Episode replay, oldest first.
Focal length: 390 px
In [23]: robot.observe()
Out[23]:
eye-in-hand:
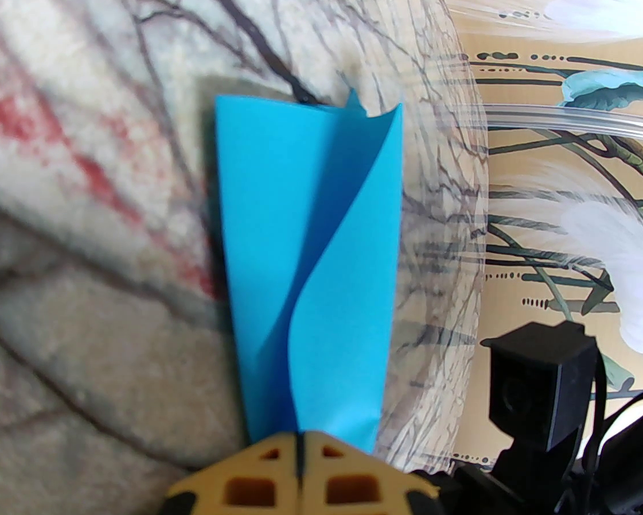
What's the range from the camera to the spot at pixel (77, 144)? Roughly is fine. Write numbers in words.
five centimetres

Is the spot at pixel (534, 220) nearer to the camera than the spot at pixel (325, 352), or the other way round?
the spot at pixel (325, 352)

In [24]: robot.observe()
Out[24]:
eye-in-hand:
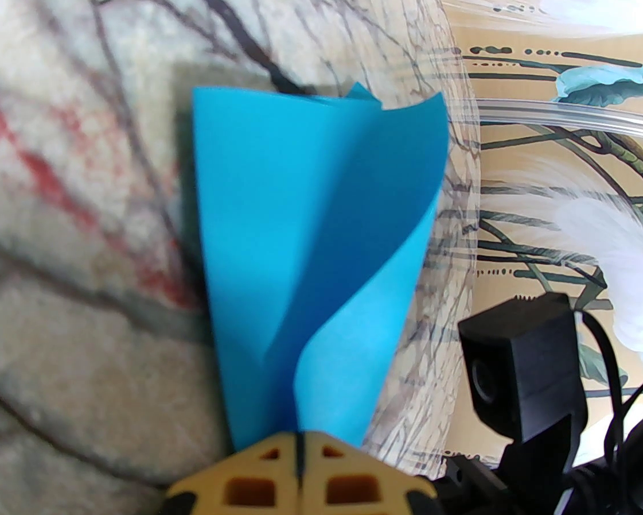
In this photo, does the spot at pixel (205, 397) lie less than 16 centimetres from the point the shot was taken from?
yes

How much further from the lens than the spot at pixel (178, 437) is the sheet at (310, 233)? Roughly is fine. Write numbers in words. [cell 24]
two centimetres

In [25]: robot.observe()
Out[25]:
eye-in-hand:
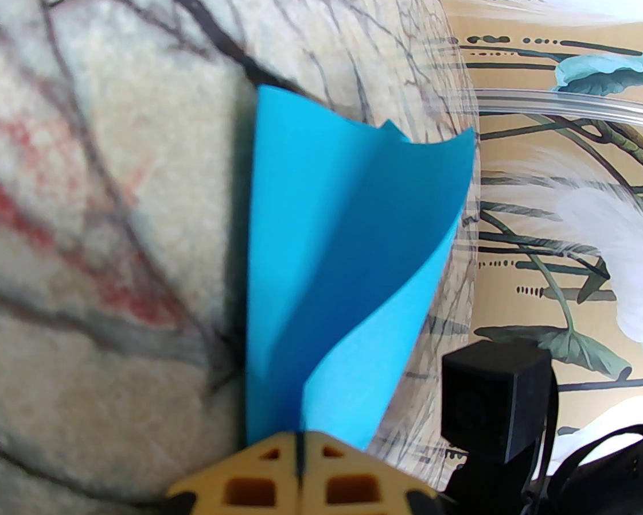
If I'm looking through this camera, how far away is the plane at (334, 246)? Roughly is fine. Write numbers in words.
nine centimetres

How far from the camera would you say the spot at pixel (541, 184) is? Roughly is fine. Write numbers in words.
sixty-one centimetres

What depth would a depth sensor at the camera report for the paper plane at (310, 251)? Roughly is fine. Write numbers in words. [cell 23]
nine centimetres

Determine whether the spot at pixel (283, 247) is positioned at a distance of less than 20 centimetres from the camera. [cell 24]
yes

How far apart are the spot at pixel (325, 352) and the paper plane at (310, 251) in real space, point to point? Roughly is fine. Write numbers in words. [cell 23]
three centimetres

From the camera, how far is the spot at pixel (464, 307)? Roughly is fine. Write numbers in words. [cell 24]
fifty-two centimetres

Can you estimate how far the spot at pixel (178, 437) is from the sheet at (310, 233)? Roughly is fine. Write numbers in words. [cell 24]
five centimetres

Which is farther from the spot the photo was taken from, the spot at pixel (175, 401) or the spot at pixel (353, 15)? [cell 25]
the spot at pixel (353, 15)

